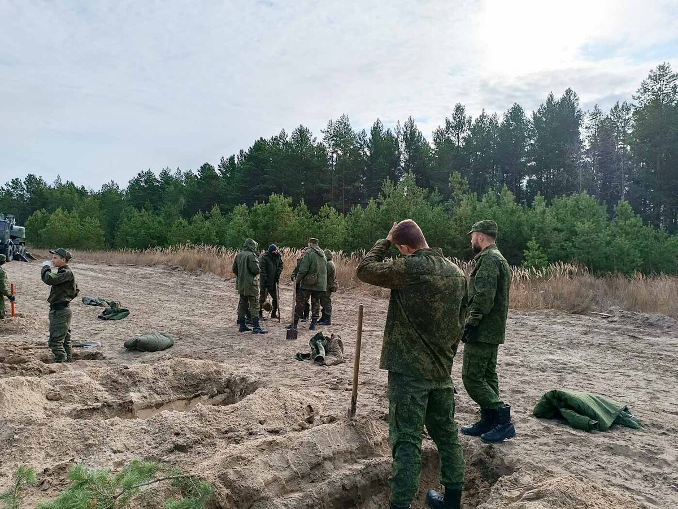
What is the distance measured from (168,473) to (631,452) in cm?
382

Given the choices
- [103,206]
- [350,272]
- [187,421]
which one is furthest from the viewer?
[103,206]

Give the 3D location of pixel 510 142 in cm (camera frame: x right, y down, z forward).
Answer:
(1631, -1067, 4466)

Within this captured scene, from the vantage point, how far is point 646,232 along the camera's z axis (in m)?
17.6

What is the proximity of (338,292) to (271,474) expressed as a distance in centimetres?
1171

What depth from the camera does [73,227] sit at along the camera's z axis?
4150cm

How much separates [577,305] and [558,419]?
27.6 feet

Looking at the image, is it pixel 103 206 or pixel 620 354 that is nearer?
pixel 620 354

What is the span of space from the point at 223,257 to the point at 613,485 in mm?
18858

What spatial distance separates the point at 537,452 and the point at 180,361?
4513 millimetres

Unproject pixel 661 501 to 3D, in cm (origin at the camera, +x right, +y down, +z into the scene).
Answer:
(228, 175, 332)

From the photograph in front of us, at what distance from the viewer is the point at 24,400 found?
189 inches

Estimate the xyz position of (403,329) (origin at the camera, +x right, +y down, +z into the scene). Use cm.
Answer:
(43, 50, 314)

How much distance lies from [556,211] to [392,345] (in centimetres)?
1853

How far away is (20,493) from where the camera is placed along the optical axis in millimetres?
3236

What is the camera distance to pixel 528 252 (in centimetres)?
1616

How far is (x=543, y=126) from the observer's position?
142ft

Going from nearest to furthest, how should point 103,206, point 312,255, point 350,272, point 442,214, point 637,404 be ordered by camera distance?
point 637,404 → point 312,255 → point 350,272 → point 442,214 → point 103,206

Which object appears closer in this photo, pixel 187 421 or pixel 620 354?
pixel 187 421

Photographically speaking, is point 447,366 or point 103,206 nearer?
point 447,366

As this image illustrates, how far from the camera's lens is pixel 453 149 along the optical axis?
44.4 m

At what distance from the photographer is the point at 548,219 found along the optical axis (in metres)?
17.6

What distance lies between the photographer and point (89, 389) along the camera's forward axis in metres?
5.39
